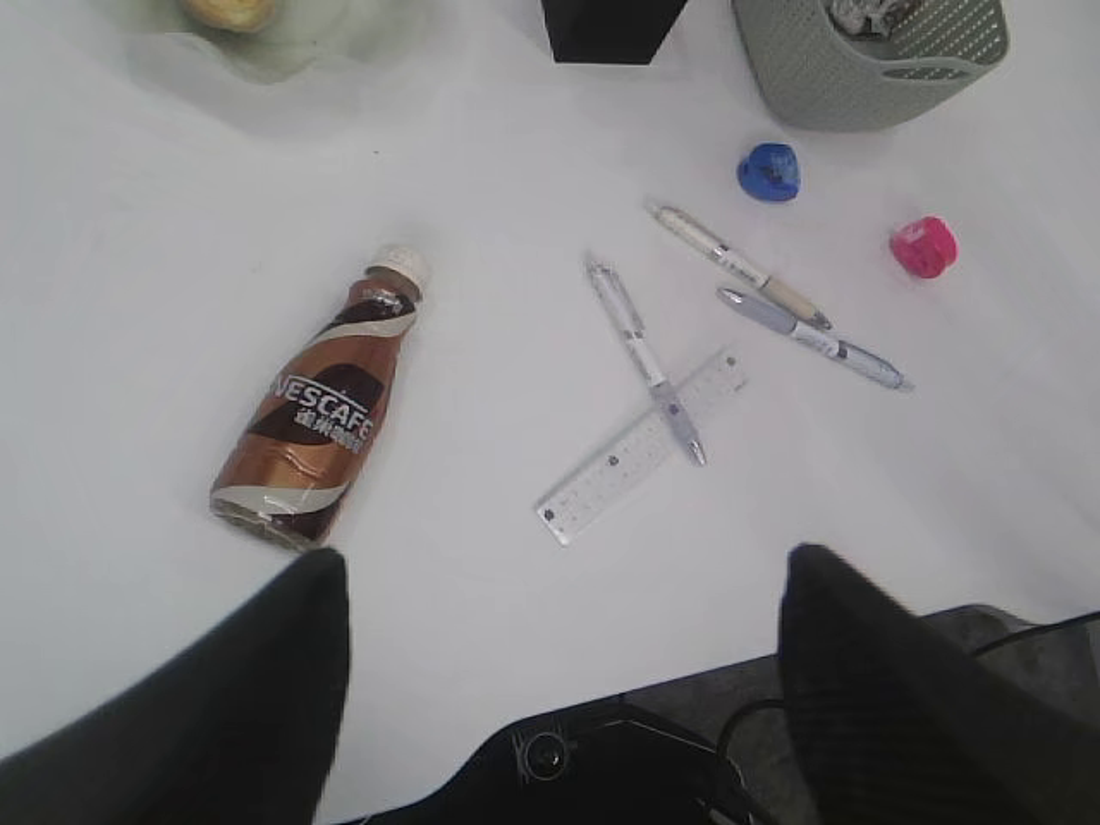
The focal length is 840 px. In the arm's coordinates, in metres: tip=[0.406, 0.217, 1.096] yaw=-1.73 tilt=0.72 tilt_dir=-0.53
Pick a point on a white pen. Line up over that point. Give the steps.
White pen: pixel (609, 287)
Going straight down, the gripper lands at: (355, 631)
Gap right in the picture ~ 0.136 m
Gap up in the picture ~ 0.204 m
Picture right, in the arm's axes = (cos(yaw), sin(yaw)) = (cos(-1.73), sin(-1.73)) = (-0.159, -0.987)
Picture up, in the arm's axes = (-sin(yaw), cos(yaw)) = (0.987, -0.159)
Move = gap right * picture right + gap up * picture up = 0.136 * (-0.159, -0.987) + 0.204 * (0.987, -0.159) = (0.180, -0.167) m
Target = tip + move = (0.406, 0.217) + (0.180, -0.167) = (0.586, 0.050) m
Length of the move = sqrt(0.180**2 + (-0.167)**2) = 0.246 m
Lined up to begin with (within 0.02 m)? 0.246 >= 0.02, so no
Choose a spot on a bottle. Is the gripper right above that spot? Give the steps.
Bottle: pixel (284, 482)
Going straight down, the gripper lands at: (355, 631)
Gap right in the picture ~ -0.042 m
Gap up in the picture ~ 0.064 m
Picture right, in the arm's axes = (cos(yaw), sin(yaw)) = (cos(-1.73), sin(-1.73)) = (-0.159, -0.987)
Picture up, in the arm's axes = (-sin(yaw), cos(yaw)) = (0.987, -0.159)
Move = gap right * picture right + gap up * picture up = -0.042 * (-0.159, -0.987) + 0.064 * (0.987, -0.159) = (0.070, 0.031) m
Target = tip + move = (0.406, 0.217) + (0.070, 0.031) = (0.476, 0.248) m
Length of the move = sqrt(0.070**2 + 0.031**2) = 0.077 m
Lined up (within 0.02 m)? 0.077 >= 0.02, so no
